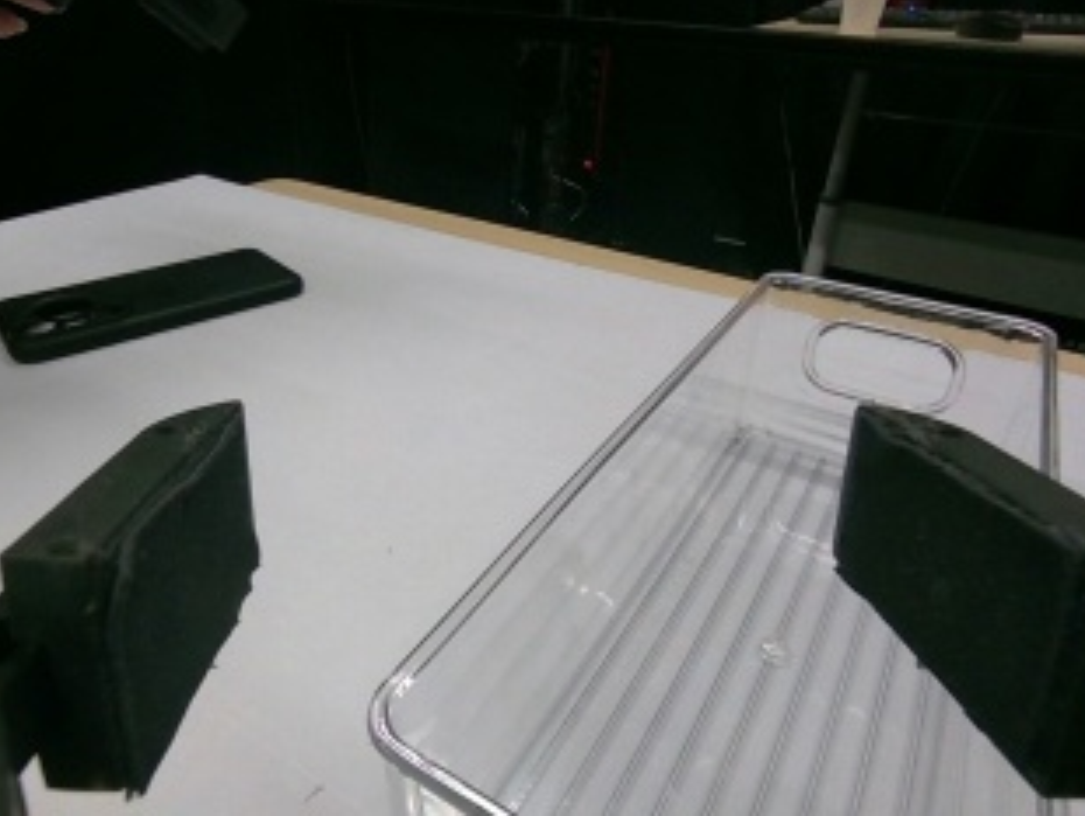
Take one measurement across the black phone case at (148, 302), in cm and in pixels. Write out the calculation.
Real span ≈ 16.0 cm
Opposite edges: (1, 335), (292, 270)
Apparent span = √((292 - 1)² + (335 - 270)²) = 298 px
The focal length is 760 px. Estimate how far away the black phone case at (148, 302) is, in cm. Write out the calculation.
Depth = focal length × real span / apparent span = 760 × 16.0 / 298 = 40.8 cm
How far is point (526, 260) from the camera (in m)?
0.53
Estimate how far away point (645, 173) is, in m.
2.01
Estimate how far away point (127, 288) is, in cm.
44.2
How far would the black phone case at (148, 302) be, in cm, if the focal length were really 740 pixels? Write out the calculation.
Depth = focal length × real span / apparent span = 740 × 16.0 / 298 = 39.7 cm
